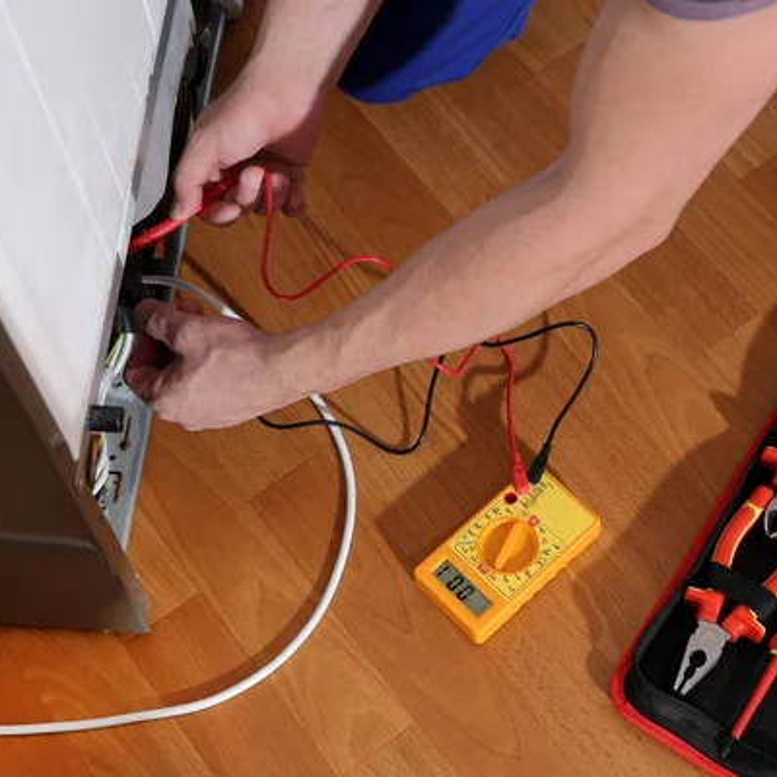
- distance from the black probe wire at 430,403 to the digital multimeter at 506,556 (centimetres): 15
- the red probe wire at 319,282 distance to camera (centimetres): 160
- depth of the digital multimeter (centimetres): 152
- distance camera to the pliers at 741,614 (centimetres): 149
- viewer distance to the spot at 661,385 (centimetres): 162
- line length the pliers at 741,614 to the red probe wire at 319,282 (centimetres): 42
